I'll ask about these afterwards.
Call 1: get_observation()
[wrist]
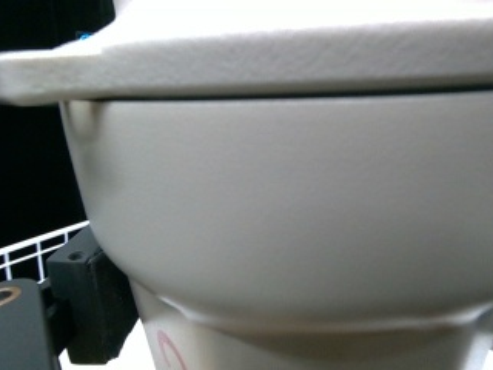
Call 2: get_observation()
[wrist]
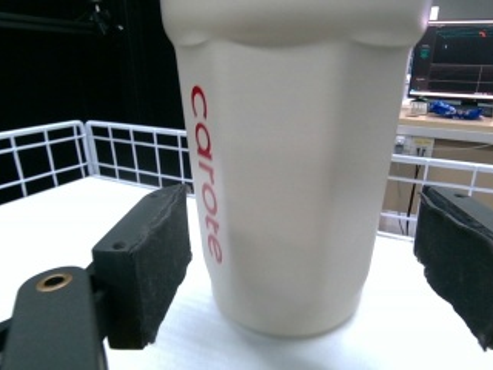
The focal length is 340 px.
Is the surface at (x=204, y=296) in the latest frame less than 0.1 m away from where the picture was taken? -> No.
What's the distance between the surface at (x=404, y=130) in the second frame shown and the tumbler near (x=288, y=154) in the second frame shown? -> Straight line: 1.328 m.
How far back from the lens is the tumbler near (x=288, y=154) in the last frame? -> It's roughly 0.098 m from the lens.
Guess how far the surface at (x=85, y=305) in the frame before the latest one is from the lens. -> Depth: 0.070 m.
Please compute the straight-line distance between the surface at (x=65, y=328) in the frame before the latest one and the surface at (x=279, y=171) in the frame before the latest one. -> About 0.056 m apart.
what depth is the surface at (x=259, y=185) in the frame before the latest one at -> 0.045 m from the camera.
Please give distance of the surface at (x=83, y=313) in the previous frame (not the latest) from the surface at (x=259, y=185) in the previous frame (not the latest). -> About 0.050 m, straight-line.
